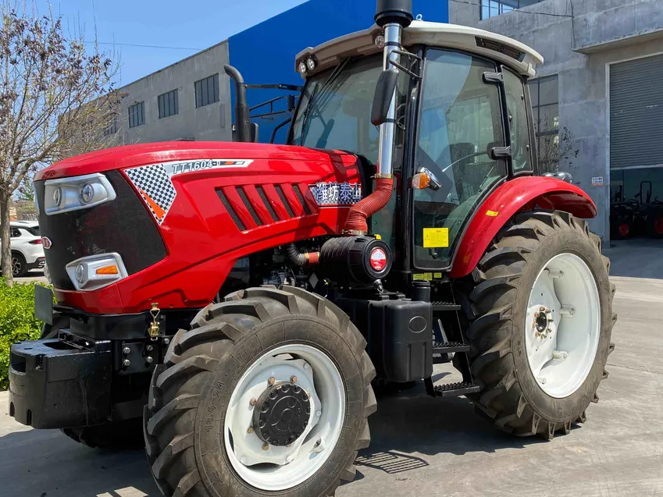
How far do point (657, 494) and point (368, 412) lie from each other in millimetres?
1589

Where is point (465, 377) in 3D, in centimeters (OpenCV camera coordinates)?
(87, 83, 420)

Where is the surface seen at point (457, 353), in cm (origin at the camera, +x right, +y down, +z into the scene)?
(79, 66, 410)

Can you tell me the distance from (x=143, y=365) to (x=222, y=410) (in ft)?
2.09

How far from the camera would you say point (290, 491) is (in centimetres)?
304

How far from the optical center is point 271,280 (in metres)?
3.73

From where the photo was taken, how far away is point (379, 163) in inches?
149

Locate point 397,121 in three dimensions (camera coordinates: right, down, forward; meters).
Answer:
(0.41, -0.79, 4.05)

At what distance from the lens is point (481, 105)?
451 cm

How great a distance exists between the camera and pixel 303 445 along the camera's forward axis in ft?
10.7

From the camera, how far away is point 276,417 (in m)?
3.07

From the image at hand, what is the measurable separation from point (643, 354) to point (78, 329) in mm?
5589

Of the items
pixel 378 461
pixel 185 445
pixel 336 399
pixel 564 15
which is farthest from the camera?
pixel 564 15

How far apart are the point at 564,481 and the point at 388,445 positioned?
113cm

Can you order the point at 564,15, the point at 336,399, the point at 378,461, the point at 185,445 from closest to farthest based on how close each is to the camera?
the point at 185,445 < the point at 336,399 < the point at 378,461 < the point at 564,15

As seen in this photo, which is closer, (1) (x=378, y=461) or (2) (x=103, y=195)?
(2) (x=103, y=195)

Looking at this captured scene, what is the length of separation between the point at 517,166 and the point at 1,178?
7.87 metres

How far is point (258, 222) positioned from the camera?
3.58 m

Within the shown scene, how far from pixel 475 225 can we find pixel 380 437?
1.55 meters

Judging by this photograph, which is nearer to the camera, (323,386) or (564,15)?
(323,386)

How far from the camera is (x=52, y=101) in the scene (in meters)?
9.79

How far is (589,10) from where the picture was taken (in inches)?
784

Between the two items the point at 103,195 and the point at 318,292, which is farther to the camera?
the point at 318,292
